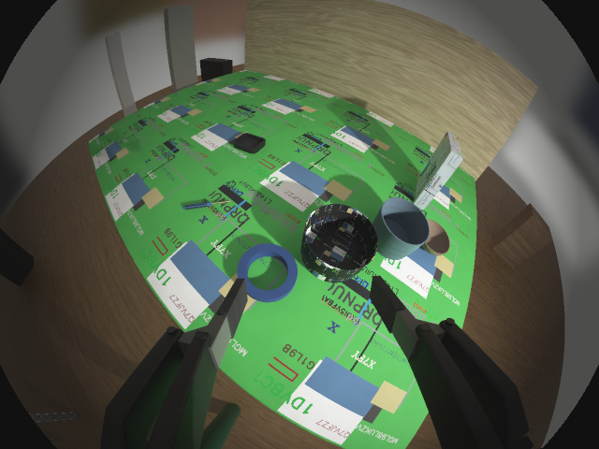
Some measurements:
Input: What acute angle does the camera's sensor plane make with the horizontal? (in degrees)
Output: 35°
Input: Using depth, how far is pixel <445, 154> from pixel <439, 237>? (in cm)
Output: 21.9 centimetres
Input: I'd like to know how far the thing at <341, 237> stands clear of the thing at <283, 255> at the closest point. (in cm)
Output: 1.8 centimetres
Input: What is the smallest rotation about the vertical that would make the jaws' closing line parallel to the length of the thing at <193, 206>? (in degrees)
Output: 13°
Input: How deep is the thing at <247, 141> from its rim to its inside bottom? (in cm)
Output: 1.0 centimetres
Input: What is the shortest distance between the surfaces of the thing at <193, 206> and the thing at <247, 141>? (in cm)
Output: 19.2 centimetres
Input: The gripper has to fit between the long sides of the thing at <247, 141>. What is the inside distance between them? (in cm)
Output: 5.8 centimetres
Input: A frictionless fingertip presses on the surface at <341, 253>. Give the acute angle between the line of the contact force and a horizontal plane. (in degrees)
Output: 90°
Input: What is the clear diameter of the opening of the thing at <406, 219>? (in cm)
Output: 12.0 centimetres
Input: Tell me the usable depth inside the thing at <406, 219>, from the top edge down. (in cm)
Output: 7.5 centimetres
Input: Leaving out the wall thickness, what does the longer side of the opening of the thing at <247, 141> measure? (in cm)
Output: 7.3 centimetres
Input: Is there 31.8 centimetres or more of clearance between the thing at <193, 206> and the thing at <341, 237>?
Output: No
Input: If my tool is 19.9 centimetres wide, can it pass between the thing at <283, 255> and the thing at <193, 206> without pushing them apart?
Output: No
